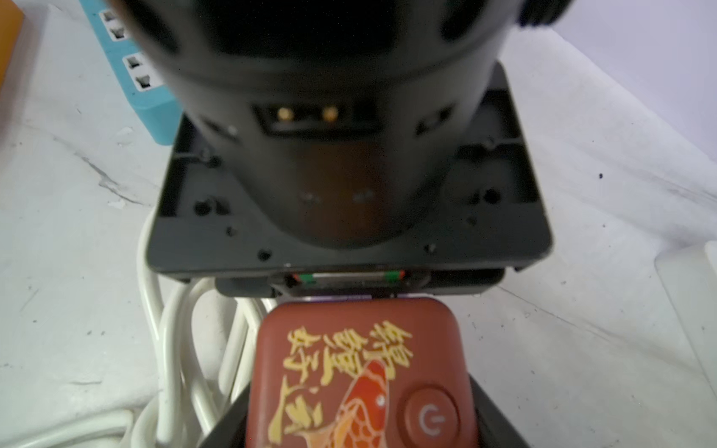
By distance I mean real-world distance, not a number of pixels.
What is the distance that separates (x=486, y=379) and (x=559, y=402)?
1.72 inches

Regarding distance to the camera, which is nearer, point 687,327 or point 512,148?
point 512,148

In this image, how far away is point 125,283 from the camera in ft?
0.53

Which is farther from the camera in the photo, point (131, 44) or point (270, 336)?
point (131, 44)

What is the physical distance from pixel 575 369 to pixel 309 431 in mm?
184

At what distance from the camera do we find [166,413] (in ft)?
0.36

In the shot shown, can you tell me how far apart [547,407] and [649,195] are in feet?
0.65

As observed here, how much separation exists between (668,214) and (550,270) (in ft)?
0.43

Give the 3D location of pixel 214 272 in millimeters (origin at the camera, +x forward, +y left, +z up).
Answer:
(70, 35, -11)

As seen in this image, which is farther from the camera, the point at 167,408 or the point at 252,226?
the point at 167,408

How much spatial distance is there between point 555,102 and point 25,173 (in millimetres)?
420

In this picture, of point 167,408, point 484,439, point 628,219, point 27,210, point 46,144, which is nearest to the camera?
point 484,439

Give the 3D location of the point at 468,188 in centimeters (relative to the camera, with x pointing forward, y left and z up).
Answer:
(7.6, -2.9, 0.9)

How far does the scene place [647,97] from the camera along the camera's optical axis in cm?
30.1

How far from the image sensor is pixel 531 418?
0.512ft

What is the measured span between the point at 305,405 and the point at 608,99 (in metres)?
0.38

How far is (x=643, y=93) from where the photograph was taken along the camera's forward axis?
303mm

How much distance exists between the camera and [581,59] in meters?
0.31

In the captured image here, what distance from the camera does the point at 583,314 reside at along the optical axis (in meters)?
0.19

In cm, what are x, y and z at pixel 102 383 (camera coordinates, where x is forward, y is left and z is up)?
(14.1, 12.7, -7.4)

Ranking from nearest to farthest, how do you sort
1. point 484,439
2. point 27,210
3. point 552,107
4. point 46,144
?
point 484,439
point 27,210
point 46,144
point 552,107

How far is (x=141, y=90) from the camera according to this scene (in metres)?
0.18

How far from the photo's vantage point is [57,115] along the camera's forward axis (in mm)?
204
